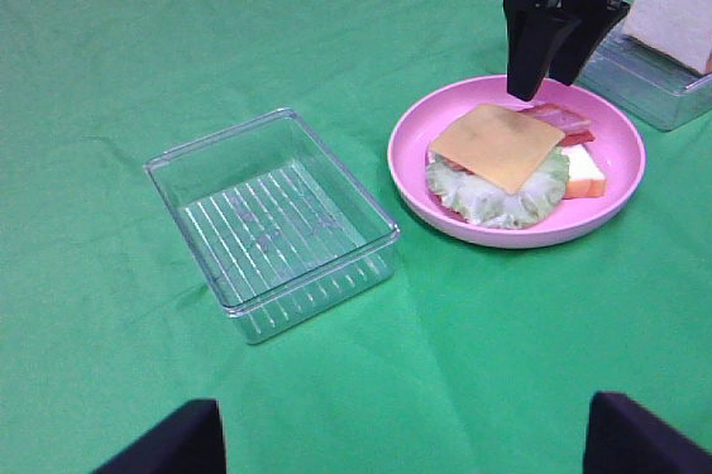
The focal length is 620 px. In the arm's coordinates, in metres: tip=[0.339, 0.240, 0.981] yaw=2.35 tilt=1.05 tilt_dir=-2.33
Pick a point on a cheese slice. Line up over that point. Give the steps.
Cheese slice: pixel (501, 144)
Spot straight below the gripper: below the picture
Offset right in the picture ≈ 0.074 m
Offset up in the picture ≈ 0.357 m
Picture right, in the arm's axes = (cos(yaw), sin(yaw)) = (cos(2.35), sin(2.35)) = (-0.703, 0.711)
Picture up, in the arm's axes = (-sin(yaw), cos(yaw)) = (-0.711, -0.703)
Move = offset right * picture right + offset up * picture up = 0.074 * (-0.703, 0.711) + 0.357 * (-0.711, -0.703) = (-0.306, -0.198) m
Goal = tip + move = (0.339, 0.240) + (-0.306, -0.198) = (0.033, 0.042) m
Distance to move = sqrt((-0.306)^2 + (-0.198)^2) = 0.364 m
Already lined up (within 0.02 m)? 0.364 >= 0.02, so no
